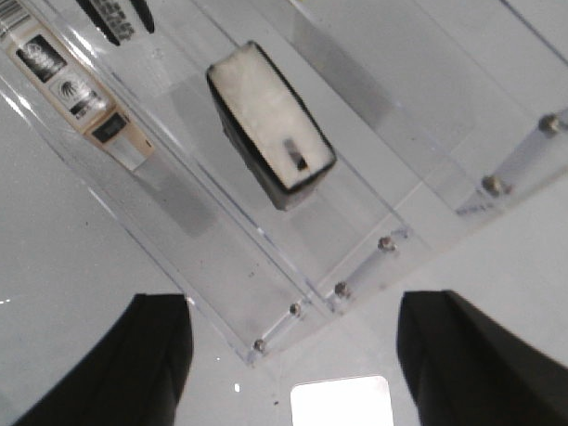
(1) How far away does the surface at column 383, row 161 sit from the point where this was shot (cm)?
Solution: 32.1 cm
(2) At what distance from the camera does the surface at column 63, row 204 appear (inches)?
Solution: 11.9 in
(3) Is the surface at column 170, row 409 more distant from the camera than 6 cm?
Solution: yes
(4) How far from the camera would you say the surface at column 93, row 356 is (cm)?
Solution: 8.9 cm
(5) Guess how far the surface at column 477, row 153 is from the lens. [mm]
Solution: 327 mm
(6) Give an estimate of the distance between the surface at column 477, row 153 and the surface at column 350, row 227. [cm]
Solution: 10.7 cm
